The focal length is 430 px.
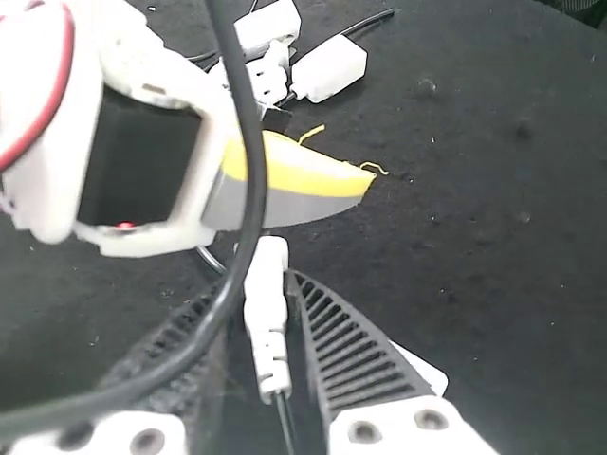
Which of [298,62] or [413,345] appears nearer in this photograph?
[413,345]

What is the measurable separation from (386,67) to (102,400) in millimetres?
306

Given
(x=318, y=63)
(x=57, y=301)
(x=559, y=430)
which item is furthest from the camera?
(x=318, y=63)

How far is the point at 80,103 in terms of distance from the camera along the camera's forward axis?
9.0cm

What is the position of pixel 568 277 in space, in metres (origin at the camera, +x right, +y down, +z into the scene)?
(0.150, 0.031, 0.239)

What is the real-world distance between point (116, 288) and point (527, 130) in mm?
280

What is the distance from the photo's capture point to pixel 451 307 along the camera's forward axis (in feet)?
0.75

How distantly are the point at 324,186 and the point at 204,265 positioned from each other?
0.13 meters

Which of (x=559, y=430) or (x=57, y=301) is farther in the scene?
(x=57, y=301)

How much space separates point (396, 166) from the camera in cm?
27.7

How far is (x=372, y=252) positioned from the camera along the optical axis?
24.4cm

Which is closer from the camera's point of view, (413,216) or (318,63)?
(413,216)

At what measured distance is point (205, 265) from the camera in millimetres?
237

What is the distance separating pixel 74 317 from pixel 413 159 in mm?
218

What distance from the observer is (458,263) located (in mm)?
242

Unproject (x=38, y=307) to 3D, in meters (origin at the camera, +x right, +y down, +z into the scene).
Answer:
(-0.134, 0.045, 0.223)

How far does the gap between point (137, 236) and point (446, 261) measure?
0.18 meters

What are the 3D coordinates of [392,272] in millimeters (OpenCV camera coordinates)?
(52, 29, 237)

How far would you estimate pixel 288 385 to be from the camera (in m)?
0.11

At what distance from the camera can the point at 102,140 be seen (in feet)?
0.32

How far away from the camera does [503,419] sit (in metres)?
0.20

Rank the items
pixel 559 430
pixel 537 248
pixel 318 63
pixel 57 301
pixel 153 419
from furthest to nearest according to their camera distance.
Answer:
pixel 318 63
pixel 537 248
pixel 57 301
pixel 559 430
pixel 153 419

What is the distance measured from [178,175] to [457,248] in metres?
0.18
